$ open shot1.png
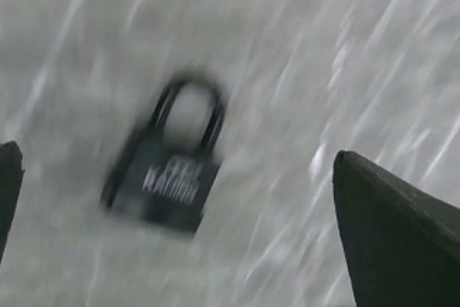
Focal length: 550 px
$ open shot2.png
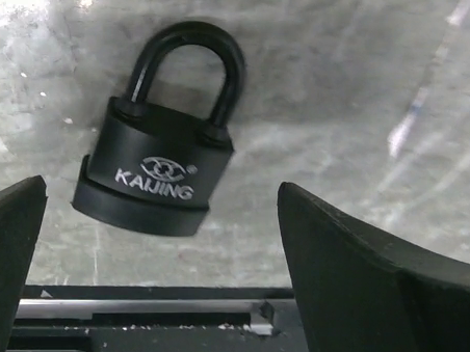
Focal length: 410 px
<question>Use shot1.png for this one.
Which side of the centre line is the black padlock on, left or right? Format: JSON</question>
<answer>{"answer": "left"}</answer>
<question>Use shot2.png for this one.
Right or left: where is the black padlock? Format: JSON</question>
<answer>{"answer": "left"}</answer>
